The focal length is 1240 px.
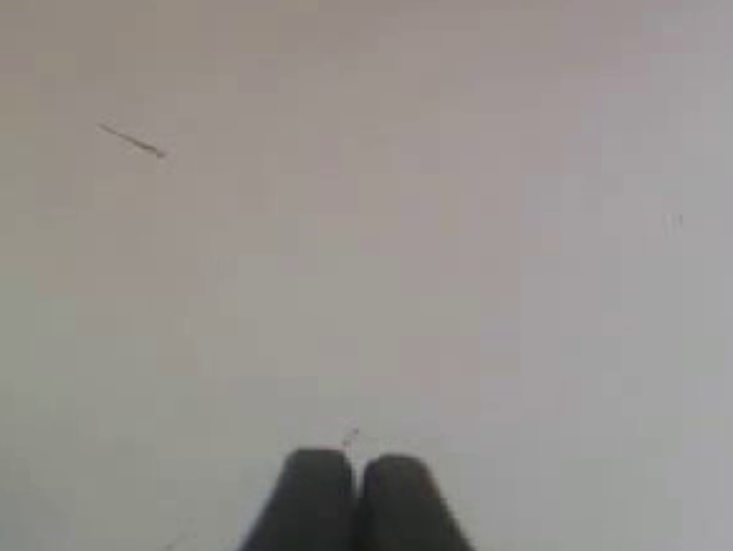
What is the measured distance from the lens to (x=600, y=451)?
0.34 metres

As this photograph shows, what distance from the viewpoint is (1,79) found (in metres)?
0.52

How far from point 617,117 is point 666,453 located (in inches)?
7.18

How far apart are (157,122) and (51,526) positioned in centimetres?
20.8

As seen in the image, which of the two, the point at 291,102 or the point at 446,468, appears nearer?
the point at 446,468

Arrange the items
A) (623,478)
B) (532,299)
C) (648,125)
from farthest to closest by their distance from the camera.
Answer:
(648,125)
(532,299)
(623,478)

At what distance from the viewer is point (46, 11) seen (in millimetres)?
577

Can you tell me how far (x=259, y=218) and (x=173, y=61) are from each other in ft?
0.42

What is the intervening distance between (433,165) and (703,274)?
109 mm

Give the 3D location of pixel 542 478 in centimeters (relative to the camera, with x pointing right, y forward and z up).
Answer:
(4.6, 33.4, -5.4)

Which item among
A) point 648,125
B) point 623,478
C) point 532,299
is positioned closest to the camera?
point 623,478

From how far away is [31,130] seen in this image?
0.49 m

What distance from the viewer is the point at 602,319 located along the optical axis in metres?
0.39

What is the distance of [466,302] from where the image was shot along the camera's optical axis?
394 millimetres

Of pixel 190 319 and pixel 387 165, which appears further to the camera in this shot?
pixel 387 165

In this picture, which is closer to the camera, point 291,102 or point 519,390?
point 519,390

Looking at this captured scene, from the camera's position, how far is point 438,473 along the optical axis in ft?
1.10

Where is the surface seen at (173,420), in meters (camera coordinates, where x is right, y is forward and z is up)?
(-0.055, 0.355, -0.041)

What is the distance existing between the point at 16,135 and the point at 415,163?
0.16 meters

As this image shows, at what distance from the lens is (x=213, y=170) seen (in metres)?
0.46

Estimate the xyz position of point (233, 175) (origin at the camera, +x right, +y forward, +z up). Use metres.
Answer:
(-0.049, 0.459, 0.037)

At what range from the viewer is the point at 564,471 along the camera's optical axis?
0.34 m
